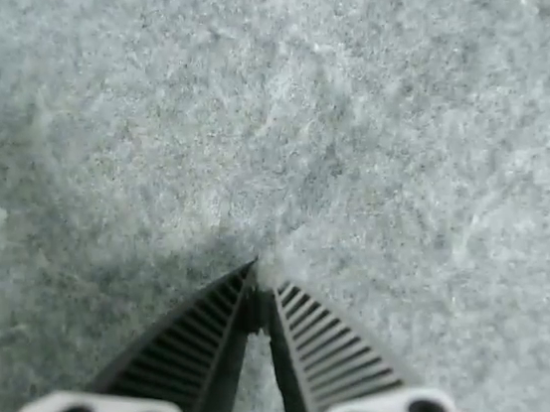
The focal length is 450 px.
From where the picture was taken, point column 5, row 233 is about 15cm away.
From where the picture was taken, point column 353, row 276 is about 13cm away.
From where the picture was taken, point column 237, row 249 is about 14cm away.
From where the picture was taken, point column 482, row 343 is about 13cm away.
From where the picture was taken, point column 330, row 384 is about 8cm away.
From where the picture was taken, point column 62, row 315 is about 15cm away.
